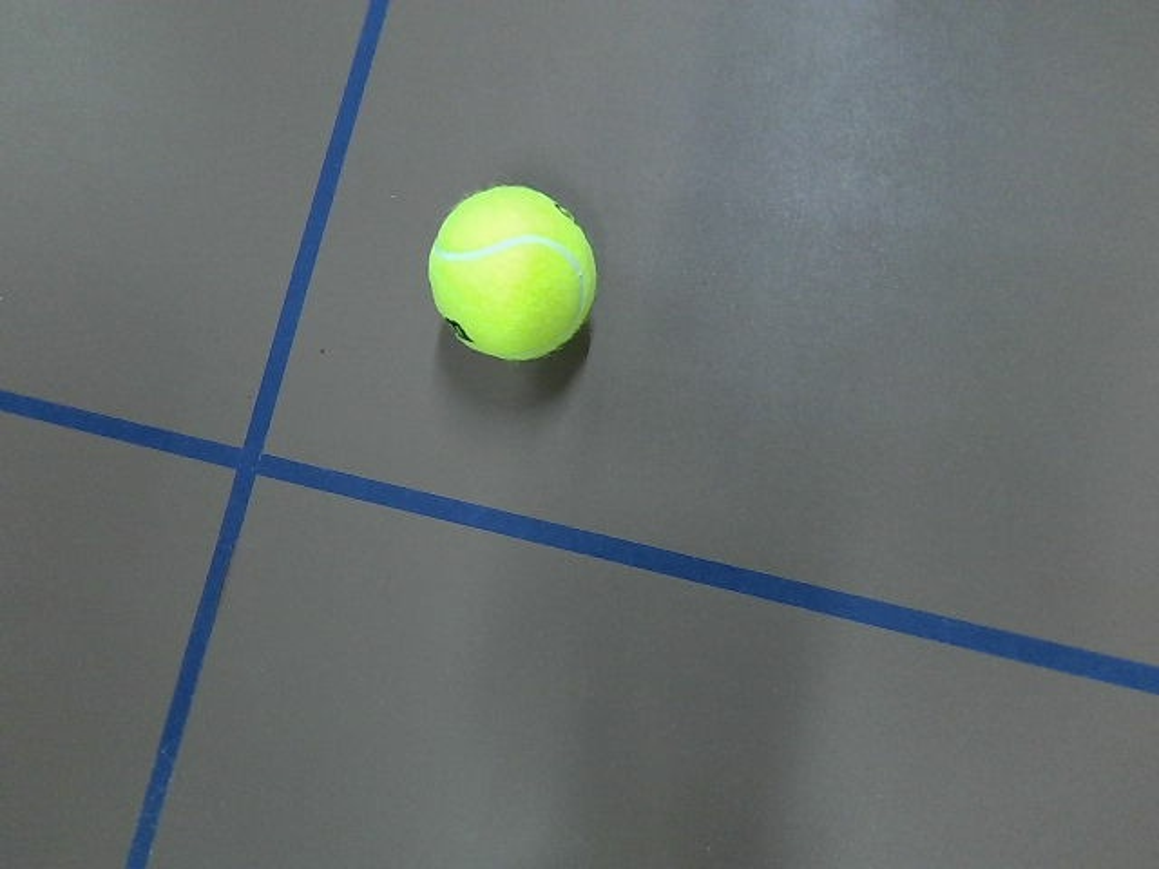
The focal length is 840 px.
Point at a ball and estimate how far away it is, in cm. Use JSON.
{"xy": [513, 261], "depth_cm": 31.0}
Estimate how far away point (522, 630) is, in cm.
35.8
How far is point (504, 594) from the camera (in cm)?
36.1
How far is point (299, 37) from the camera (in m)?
0.415
